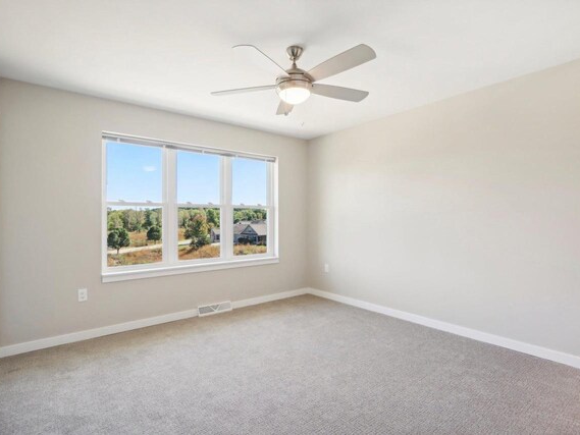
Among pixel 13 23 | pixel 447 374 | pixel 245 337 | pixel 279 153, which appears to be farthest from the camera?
pixel 279 153

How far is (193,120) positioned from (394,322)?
3341 millimetres

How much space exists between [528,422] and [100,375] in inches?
113

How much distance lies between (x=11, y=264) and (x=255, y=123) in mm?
2950

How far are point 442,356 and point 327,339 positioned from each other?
3.31 ft

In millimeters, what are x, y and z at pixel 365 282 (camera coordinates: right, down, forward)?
(977, 850, 4282)

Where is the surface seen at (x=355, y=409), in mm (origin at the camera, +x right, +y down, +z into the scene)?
(405, 1200, 2054)

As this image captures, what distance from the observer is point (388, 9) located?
6.45 feet

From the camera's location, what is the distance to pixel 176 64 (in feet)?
8.53

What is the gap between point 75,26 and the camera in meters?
2.07

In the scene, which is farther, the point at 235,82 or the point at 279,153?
the point at 279,153

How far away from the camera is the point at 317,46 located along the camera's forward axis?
2.35 meters

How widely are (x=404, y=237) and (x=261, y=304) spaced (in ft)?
6.76

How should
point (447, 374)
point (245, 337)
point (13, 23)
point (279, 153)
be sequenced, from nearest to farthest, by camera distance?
point (13, 23) → point (447, 374) → point (245, 337) → point (279, 153)

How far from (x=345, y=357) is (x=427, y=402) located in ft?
2.60

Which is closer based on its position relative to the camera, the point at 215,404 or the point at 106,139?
the point at 215,404

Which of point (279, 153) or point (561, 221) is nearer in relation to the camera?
point (561, 221)

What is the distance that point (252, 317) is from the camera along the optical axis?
12.7ft

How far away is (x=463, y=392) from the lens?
7.40 feet

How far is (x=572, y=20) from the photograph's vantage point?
6.97 feet

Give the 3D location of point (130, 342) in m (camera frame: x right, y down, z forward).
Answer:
(-1.52, 1.20, 3.06)

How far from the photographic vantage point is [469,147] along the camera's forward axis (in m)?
3.30

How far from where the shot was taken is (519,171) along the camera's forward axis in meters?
2.97
